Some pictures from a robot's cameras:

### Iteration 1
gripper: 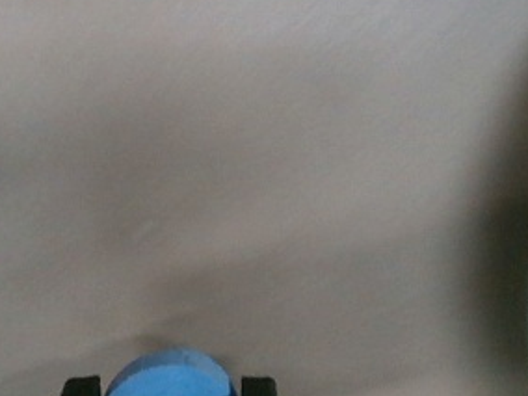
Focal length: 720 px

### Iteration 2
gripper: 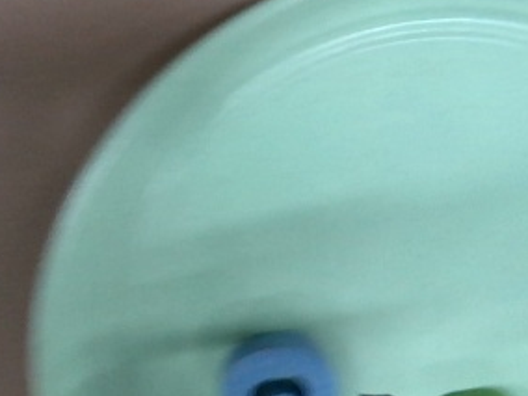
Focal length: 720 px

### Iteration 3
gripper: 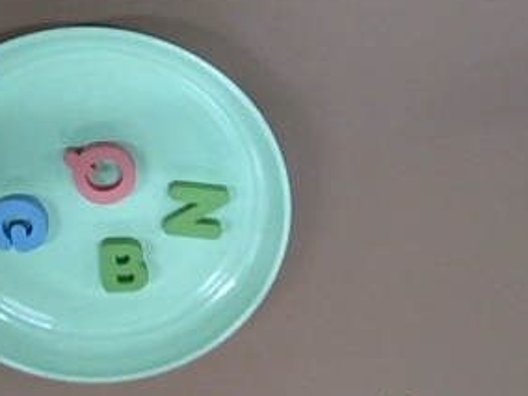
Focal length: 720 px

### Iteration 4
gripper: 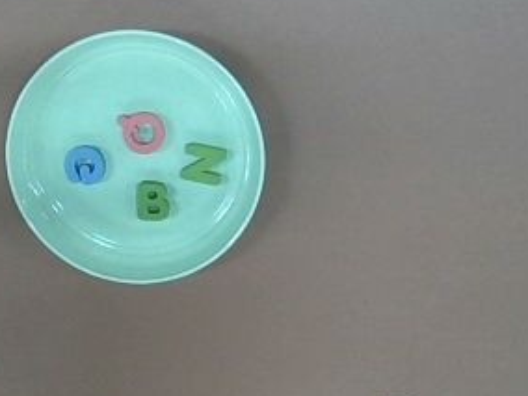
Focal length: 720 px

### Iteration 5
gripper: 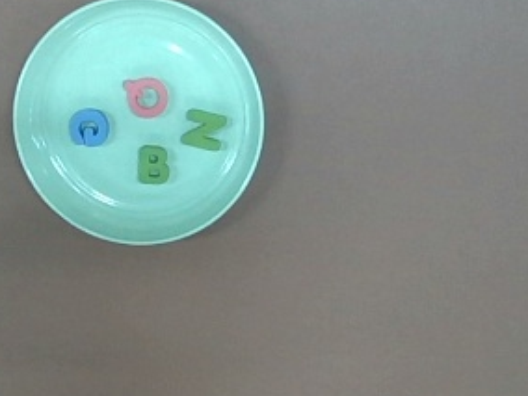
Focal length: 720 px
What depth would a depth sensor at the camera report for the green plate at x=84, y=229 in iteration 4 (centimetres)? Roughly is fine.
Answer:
around 58 cm
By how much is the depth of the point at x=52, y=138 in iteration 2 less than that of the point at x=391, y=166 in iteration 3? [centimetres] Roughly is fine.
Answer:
21 cm
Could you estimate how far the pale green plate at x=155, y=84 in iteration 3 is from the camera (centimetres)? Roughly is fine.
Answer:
around 35 cm
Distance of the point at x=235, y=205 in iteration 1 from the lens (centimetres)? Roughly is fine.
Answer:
around 17 cm
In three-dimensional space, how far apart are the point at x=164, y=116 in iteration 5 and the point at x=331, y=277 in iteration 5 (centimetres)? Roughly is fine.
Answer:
around 20 cm
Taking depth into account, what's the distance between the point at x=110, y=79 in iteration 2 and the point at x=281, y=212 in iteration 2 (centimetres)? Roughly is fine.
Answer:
around 5 cm
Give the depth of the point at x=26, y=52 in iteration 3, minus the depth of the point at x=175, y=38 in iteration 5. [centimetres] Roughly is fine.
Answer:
-24 cm
